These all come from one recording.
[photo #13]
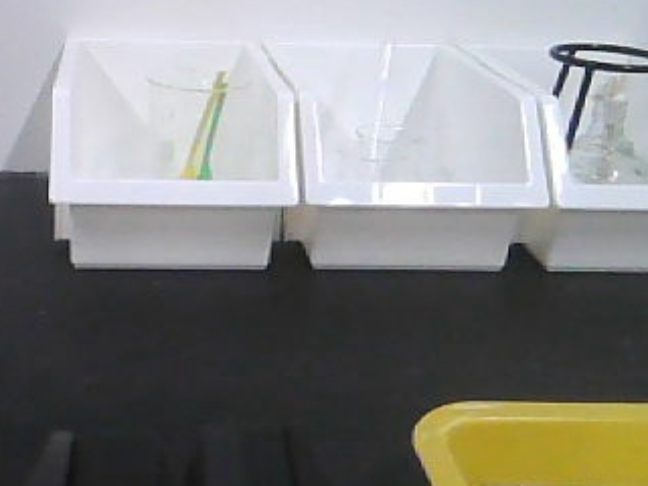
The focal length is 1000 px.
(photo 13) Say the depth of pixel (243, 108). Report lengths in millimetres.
711
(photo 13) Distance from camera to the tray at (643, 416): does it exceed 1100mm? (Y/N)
N
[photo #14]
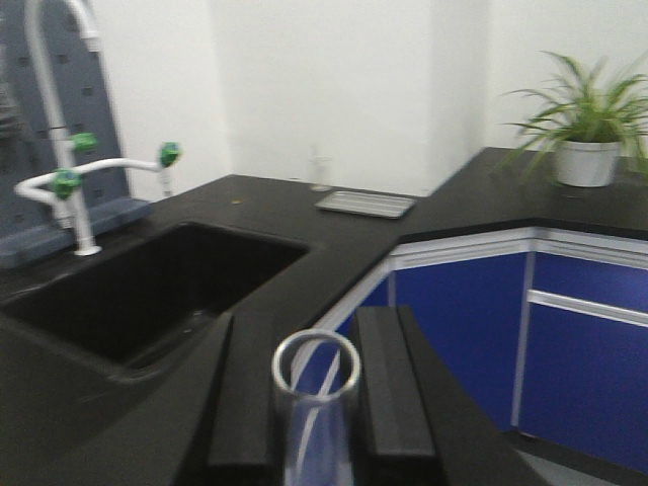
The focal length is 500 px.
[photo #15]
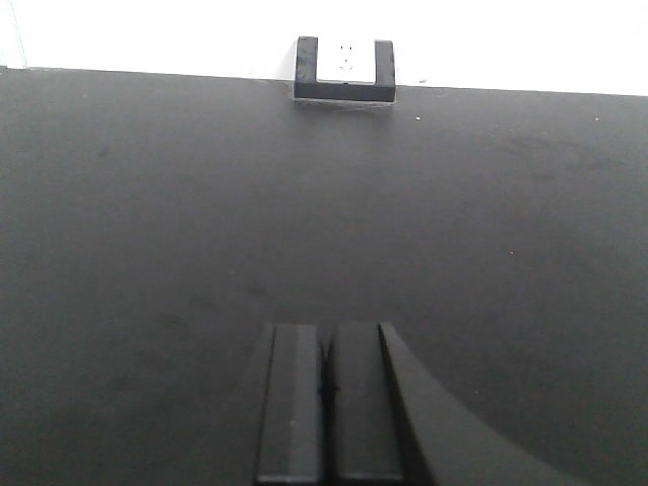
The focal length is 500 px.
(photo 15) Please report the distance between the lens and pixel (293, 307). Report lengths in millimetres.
343
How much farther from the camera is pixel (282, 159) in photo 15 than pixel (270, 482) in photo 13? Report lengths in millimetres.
448
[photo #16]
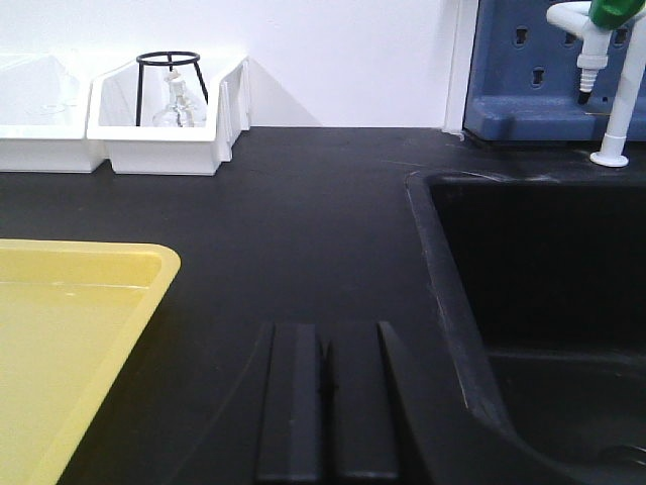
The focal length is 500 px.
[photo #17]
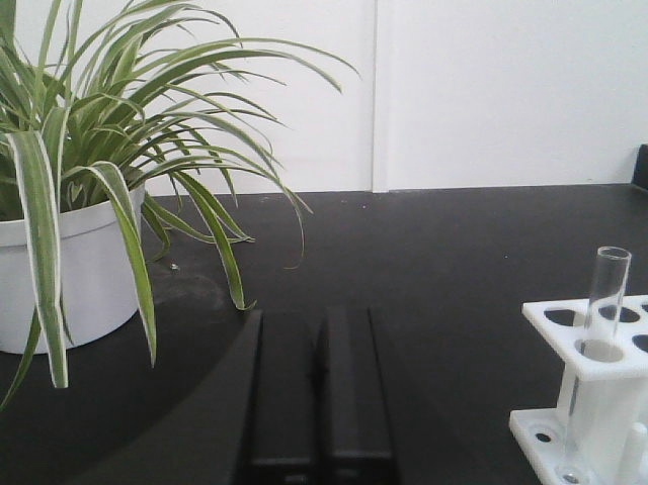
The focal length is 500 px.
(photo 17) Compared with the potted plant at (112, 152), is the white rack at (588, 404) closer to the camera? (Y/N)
Y
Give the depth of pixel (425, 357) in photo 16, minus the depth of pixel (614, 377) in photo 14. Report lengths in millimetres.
-937
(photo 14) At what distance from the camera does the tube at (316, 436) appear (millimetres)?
96
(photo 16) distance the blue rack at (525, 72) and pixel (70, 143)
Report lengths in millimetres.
631
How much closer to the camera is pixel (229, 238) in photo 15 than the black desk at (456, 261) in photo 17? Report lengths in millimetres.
175
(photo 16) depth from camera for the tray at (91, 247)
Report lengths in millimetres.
420
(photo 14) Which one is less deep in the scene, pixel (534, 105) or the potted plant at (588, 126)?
potted plant at (588, 126)
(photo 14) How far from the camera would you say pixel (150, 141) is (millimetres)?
1435
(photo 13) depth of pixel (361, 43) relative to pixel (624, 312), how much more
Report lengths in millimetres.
185
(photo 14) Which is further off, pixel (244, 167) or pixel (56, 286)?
pixel (244, 167)
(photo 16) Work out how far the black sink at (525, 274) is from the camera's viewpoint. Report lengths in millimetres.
675
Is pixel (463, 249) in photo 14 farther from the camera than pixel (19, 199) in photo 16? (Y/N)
Y
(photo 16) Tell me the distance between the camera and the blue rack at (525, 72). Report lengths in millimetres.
737
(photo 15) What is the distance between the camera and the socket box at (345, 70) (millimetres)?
726
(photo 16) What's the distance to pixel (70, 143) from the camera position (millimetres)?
618
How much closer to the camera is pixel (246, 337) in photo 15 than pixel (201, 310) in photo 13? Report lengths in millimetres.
285
